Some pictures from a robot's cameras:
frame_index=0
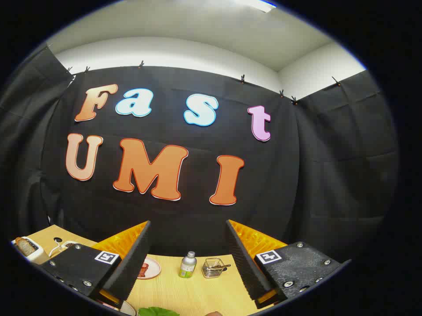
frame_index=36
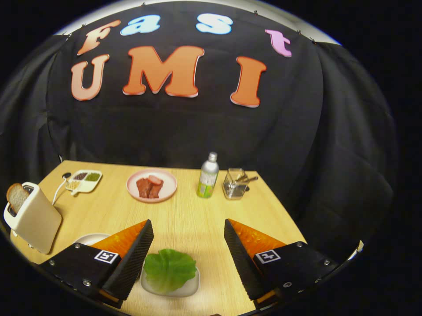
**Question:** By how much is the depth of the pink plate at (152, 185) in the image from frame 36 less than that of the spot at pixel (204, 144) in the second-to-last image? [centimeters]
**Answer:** 28.5 cm.

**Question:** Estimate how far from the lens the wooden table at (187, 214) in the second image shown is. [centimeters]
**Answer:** About 42.5 cm.

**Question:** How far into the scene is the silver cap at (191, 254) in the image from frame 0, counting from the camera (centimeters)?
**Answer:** About 41.4 cm.

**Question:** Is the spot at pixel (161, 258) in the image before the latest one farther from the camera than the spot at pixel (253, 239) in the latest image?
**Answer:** Yes.

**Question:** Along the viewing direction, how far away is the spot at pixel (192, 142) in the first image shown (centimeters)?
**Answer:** About 77.3 cm.

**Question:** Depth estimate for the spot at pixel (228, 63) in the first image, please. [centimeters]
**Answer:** About 139.6 cm.

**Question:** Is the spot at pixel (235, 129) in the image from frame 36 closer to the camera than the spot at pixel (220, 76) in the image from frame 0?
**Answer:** Yes.

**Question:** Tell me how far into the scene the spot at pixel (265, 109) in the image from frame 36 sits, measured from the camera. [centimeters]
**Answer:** About 65.2 cm.

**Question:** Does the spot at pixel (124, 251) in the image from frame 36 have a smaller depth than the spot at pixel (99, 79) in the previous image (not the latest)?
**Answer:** Yes.

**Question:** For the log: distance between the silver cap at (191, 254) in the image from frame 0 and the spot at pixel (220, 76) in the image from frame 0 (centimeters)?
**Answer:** About 133.8 cm.

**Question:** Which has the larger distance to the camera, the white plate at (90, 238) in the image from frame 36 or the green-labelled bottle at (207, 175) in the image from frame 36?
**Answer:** The green-labelled bottle.

